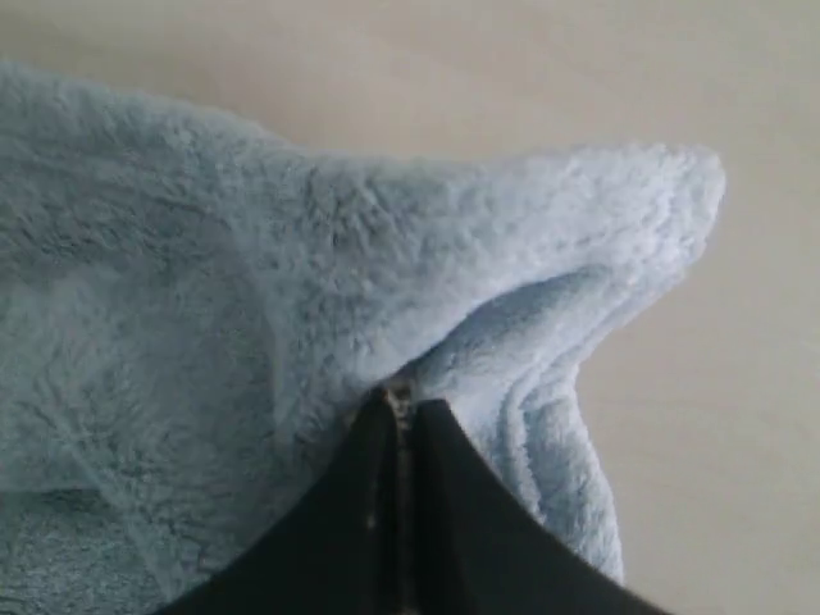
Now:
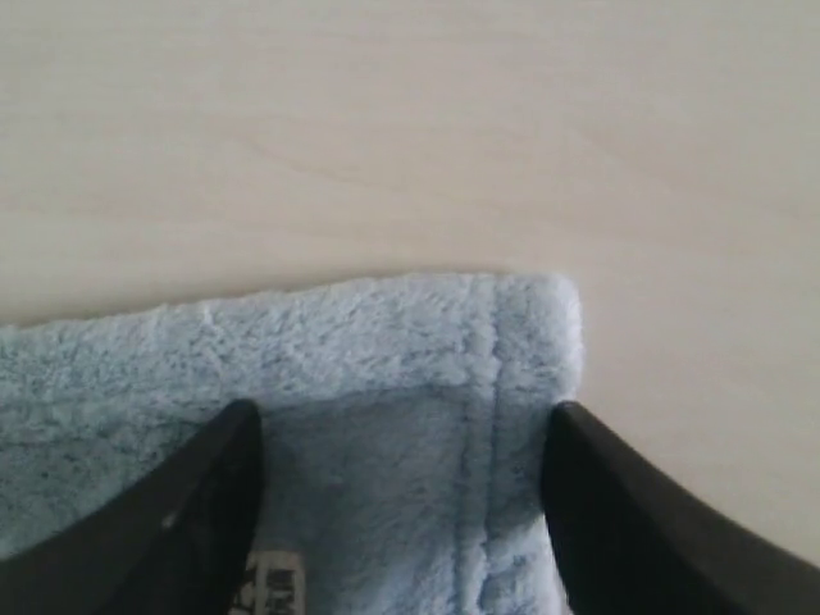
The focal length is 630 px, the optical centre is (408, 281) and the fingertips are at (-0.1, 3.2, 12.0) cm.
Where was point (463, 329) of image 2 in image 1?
[648, 207]
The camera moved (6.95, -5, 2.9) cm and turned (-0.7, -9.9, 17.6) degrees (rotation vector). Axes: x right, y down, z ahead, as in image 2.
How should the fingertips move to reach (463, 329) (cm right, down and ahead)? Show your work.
Same point in image 1: (648, 207)
Lens distortion: small
Corrected for the turn = (648, 207) rotated by (0.7, 9.9, -17.6) degrees = (743, 100)
Parallax in x = 743 - 463 = 280 px
Pixels from centre = 743 - 408 = 335 px
Depth = (focal length × move right - pixels from centre × move ahead) / parallax = (630 × 6.95 - 335 × 2.9) / 280 = (4378.5 - 971.5) / 280 = 3407 / 280 = 12.2 cm
Right of the camera = (x - centre x) × depth / focal length = (463 - 408) × 12.2 / 630 = 1.1 cm
Down from the camera = (y - centre y) × depth / focal length = (329 - 281) × 12.2 / 630 = 0.9 cm
Offset = (right, down, depth) - fingertips = (1.1, 0.9, 12.2) - (-0.1, 3.2, 12.0) = (1.2, -2.3, 0.2) cm
Between the fingers? no
